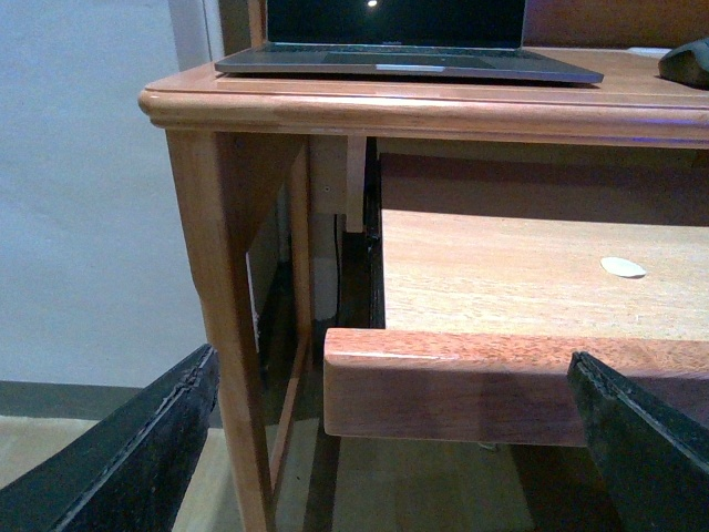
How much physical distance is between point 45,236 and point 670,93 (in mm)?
812

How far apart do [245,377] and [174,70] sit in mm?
398

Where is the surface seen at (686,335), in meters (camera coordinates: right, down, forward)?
(0.164, 0.031, 0.216)

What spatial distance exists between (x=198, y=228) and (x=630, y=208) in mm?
349

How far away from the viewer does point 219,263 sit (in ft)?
1.240

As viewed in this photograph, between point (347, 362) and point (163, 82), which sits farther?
point (163, 82)

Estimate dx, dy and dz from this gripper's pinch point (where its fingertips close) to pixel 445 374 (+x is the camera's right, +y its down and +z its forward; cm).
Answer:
(2.7, 1.8, 7.1)

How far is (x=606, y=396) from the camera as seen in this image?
3.48 inches

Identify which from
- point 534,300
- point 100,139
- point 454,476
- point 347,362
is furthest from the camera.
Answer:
point 454,476

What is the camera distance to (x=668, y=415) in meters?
0.079

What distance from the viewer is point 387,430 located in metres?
0.190

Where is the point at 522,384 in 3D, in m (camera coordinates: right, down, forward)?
(0.066, 0.044, 0.173)

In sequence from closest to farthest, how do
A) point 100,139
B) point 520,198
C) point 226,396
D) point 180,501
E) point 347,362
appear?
point 180,501, point 347,362, point 520,198, point 226,396, point 100,139

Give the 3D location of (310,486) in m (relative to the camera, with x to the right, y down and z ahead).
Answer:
(-0.083, 0.410, 0.846)

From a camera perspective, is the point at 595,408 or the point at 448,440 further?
the point at 448,440

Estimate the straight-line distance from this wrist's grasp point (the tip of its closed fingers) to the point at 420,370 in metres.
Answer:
0.075

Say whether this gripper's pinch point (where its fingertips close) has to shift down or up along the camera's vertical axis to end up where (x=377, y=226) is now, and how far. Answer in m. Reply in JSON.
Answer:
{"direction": "up", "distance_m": 0.054}

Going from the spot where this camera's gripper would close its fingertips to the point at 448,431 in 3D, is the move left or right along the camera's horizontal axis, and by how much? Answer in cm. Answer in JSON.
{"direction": "right", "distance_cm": 3.1}

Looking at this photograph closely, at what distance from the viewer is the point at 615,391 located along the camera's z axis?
0.086 m

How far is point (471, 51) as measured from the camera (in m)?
0.465

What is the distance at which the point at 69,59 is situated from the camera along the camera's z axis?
0.555 meters

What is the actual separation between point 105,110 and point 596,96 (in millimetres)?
582

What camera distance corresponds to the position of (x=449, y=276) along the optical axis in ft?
0.836

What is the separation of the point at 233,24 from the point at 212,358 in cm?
70.1

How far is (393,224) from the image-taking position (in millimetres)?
312

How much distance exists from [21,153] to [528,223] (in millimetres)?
682

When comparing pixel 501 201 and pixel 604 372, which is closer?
pixel 604 372
